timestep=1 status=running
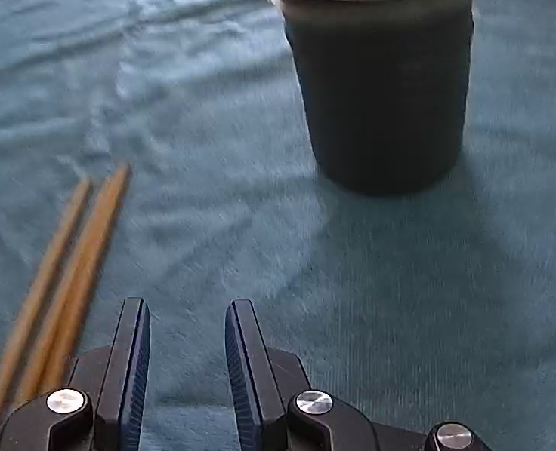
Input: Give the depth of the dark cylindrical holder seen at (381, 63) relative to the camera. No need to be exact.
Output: 6 inches
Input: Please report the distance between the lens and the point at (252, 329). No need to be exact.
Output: 4 inches
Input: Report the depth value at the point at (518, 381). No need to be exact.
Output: 6 inches
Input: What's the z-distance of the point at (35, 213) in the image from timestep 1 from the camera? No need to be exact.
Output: 9 inches
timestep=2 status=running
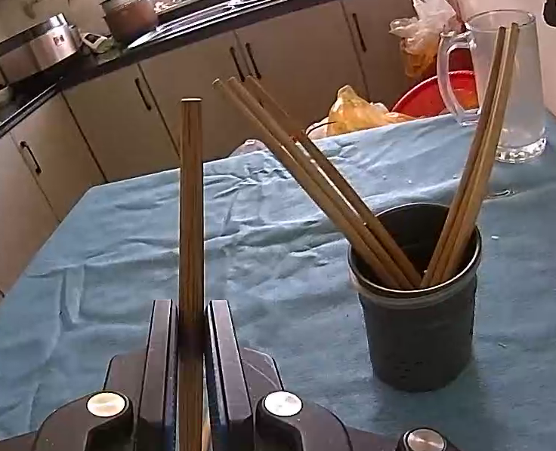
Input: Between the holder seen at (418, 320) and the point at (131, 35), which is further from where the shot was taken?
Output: the point at (131, 35)
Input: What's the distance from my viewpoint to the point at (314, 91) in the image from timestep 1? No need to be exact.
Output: 7 inches
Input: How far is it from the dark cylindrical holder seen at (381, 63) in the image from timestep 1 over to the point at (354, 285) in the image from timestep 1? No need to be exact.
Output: 3 inches
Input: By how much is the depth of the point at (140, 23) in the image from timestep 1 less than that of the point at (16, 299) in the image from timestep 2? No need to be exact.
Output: 6 inches
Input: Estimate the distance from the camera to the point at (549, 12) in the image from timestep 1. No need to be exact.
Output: 10 inches
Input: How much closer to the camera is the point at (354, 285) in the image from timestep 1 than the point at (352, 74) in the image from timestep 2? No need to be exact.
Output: 51 inches
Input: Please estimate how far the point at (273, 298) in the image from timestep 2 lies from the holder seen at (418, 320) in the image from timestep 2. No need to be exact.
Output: 7 inches
